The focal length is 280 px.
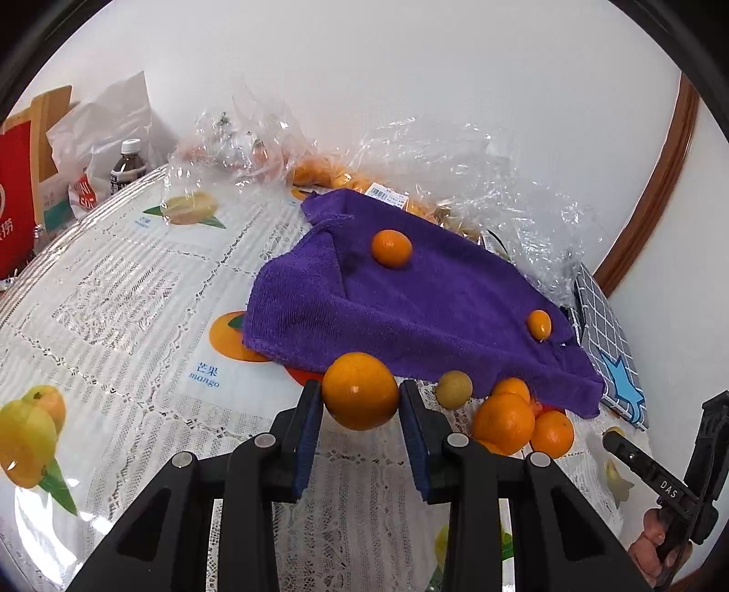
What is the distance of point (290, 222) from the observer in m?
0.275

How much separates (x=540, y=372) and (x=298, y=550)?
0.212m

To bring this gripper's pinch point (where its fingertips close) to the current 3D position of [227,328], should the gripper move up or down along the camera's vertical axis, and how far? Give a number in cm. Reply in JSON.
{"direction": "up", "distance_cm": 2.8}

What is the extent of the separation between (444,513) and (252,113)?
0.417 metres

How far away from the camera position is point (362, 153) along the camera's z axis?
0.371m

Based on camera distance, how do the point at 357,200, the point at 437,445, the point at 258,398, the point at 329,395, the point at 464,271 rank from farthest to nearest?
the point at 464,271, the point at 357,200, the point at 258,398, the point at 329,395, the point at 437,445

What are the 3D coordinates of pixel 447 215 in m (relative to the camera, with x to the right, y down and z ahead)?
(0.135, -0.157, 0.399)

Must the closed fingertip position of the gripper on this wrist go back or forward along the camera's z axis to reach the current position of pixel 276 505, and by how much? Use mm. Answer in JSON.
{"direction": "back", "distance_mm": 32}

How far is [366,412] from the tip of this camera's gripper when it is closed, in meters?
0.024

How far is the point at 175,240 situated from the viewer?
0.616ft

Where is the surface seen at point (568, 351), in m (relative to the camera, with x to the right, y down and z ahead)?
(0.268, 0.045, 0.285)

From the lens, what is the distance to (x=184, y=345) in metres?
0.133

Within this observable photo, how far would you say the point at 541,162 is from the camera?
412 mm

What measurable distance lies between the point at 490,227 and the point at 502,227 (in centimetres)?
2.1

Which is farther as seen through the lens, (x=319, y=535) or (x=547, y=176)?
(x=547, y=176)

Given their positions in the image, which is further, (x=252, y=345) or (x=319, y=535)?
(x=252, y=345)

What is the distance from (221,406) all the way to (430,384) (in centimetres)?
13.5

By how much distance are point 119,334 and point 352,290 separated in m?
0.172

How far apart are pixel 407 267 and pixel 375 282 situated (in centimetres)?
5.9

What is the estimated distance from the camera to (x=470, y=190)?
0.397 m

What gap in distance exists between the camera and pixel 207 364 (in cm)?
13.3

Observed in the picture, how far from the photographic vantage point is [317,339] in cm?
15.7

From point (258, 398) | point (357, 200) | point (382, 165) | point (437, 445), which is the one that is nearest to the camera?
point (437, 445)

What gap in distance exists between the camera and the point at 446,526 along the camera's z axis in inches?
4.49

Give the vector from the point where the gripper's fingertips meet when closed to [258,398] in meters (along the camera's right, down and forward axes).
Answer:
(-0.052, 0.007, 0.002)

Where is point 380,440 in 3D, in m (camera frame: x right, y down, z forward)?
(0.011, 0.068, 0.143)

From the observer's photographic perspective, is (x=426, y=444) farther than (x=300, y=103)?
No
